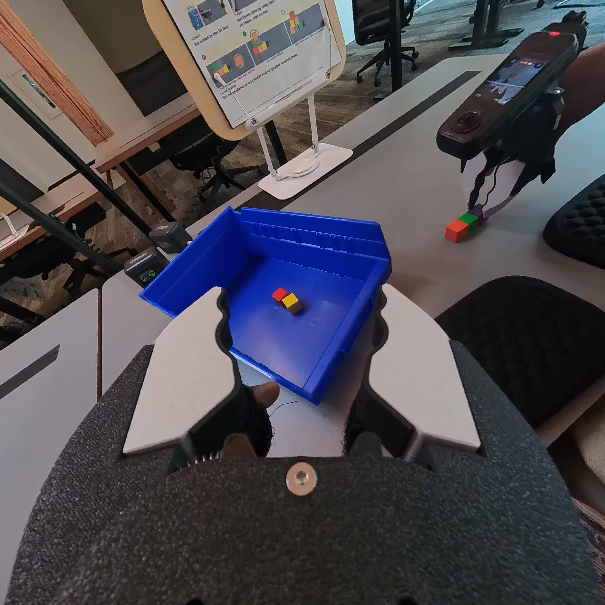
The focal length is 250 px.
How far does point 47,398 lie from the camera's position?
0.460 m

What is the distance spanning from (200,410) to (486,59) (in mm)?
1071

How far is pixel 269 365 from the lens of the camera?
35.0 centimetres

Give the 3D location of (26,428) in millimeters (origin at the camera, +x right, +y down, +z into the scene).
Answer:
(-469, 214, 431)

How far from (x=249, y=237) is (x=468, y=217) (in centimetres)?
35.7

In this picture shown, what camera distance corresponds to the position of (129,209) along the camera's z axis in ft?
4.535

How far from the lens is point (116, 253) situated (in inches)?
84.45

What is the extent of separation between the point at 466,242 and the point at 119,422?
0.430m

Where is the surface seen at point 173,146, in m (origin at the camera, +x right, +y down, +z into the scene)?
(-0.739, -0.894, 1.457)

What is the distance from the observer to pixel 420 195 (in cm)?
45.7

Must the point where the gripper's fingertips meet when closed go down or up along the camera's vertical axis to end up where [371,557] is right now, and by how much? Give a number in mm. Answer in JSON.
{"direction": "down", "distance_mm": 49}

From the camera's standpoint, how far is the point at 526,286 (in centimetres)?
28.5

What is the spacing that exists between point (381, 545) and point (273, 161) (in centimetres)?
287.1

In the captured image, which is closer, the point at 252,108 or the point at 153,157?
the point at 252,108

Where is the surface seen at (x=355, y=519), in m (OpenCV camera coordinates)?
(0.009, 0.038, 0.044)

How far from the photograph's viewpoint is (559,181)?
37.6cm

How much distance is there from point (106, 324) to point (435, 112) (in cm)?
90.1

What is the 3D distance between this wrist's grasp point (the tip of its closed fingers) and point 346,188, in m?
0.480

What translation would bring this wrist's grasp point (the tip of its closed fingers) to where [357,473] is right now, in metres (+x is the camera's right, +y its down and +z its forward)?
(0.011, 0.043, -0.094)

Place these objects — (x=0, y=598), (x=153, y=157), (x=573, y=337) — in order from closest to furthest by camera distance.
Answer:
(x=573, y=337), (x=0, y=598), (x=153, y=157)

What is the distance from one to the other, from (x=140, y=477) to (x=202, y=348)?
39 mm

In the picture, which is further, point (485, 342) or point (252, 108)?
point (252, 108)

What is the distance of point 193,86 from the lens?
45.4 centimetres

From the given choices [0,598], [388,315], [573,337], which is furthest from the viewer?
[0,598]

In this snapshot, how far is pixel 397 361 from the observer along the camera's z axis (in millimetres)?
80

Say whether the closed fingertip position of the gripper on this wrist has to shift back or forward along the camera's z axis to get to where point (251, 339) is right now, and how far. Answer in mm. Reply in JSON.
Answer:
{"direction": "forward", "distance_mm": 244}
